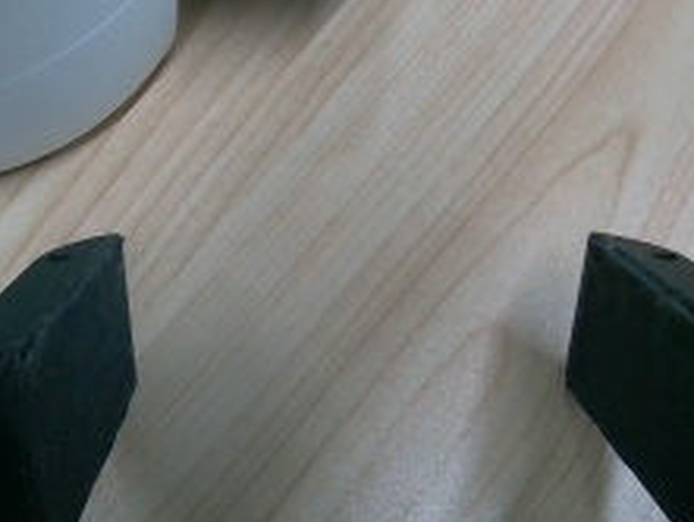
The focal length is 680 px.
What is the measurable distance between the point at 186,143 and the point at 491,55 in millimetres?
62

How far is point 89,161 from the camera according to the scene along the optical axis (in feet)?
0.396

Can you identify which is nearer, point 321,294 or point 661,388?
point 661,388

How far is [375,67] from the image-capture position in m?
0.136

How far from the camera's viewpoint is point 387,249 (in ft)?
0.380

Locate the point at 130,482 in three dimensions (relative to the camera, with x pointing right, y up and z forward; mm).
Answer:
(-31, -32, 95)

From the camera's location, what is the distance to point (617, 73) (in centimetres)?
13.9

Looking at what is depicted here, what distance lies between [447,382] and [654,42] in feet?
0.284

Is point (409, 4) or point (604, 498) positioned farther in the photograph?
point (409, 4)

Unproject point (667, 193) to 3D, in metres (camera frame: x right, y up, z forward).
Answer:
(0.057, 0.012, 0.125)

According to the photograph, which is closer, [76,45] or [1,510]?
[1,510]

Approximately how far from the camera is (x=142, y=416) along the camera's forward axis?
0.099 metres

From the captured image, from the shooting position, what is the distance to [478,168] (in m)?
0.126

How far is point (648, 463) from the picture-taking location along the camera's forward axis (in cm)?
7.8

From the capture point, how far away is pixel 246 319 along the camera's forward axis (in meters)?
0.108

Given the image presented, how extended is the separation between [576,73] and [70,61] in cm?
9.4

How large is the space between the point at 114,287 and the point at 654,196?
0.094 meters

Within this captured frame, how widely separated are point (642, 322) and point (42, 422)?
2.59 inches

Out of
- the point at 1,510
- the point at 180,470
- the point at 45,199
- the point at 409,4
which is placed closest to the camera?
the point at 1,510

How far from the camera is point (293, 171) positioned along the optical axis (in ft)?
0.402

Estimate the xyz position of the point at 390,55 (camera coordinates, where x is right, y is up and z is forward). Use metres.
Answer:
(0.008, 0.040, 0.137)

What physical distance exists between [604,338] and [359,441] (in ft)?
0.122

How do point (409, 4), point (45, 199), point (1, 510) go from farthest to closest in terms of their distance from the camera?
point (409, 4) > point (45, 199) > point (1, 510)
